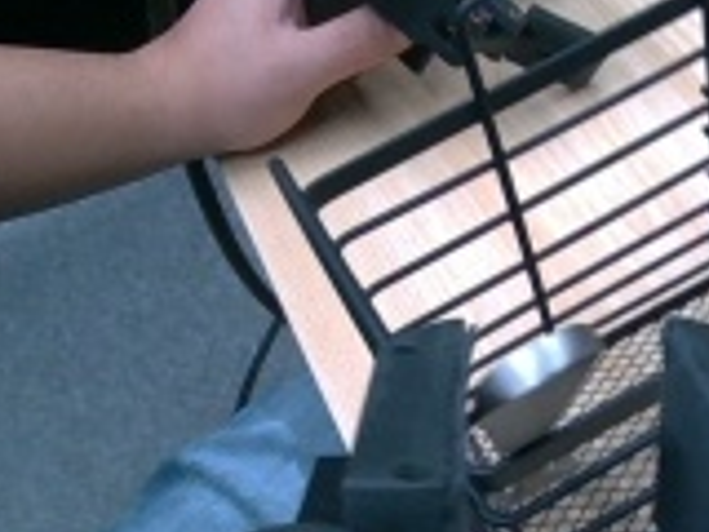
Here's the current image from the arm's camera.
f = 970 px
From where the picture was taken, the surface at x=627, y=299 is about 308 mm away.
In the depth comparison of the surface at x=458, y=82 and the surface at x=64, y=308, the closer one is the surface at x=458, y=82.
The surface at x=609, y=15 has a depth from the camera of 411 mm.
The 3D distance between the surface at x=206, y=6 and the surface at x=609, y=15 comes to 168 mm.
